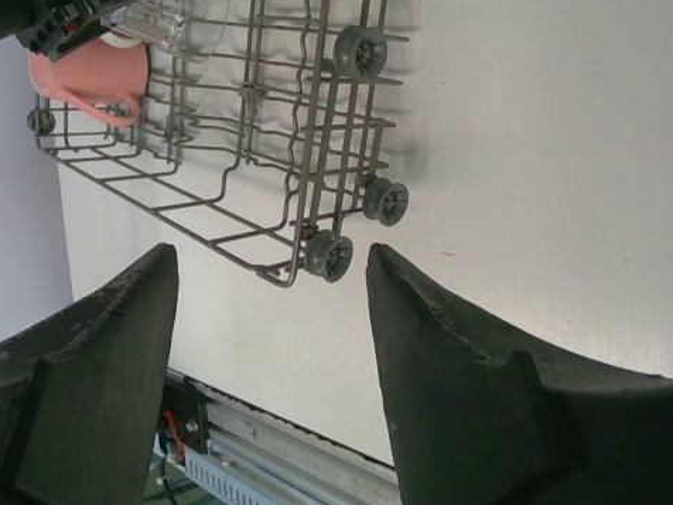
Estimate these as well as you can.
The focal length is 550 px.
- Would carrying the side wheel at pixel (327, 260) to the rack at pixel (252, 152) move it farther from the camera or closer to the camera?
- Farther.
- To avoid a collision with the side wheel at pixel (327, 260), should the gripper sidestep left or right?
- Left.
- In this photo, is the rack at pixel (252, 152) on the right or the left side of the gripper?
- Left.
- Quick one: in the image, is the rack at pixel (252, 152) down or up from the side wheel at pixel (327, 260)?
- Up.
